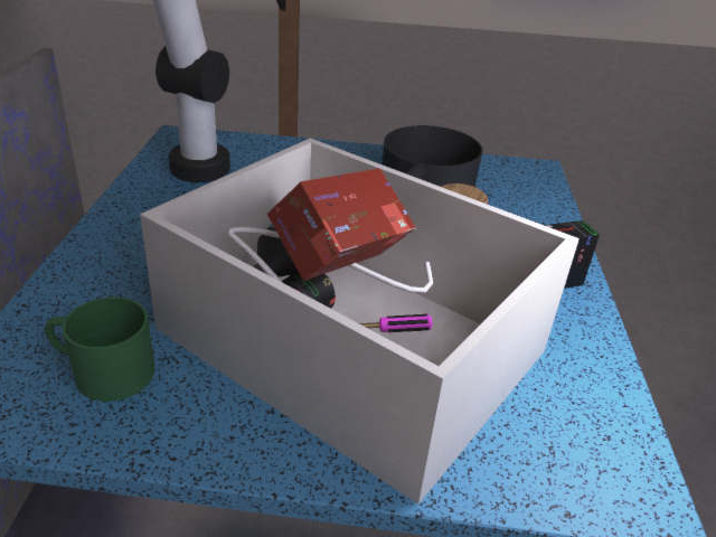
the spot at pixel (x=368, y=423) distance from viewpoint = 0.641 m.
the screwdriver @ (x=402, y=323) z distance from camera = 0.783 m.
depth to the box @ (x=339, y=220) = 0.700 m.
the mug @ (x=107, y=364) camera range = 0.695 m.
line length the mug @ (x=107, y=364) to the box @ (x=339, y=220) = 0.293 m.
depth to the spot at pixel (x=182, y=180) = 1.169 m.
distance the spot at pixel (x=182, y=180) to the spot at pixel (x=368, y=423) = 0.694 m.
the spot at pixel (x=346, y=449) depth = 0.683 m.
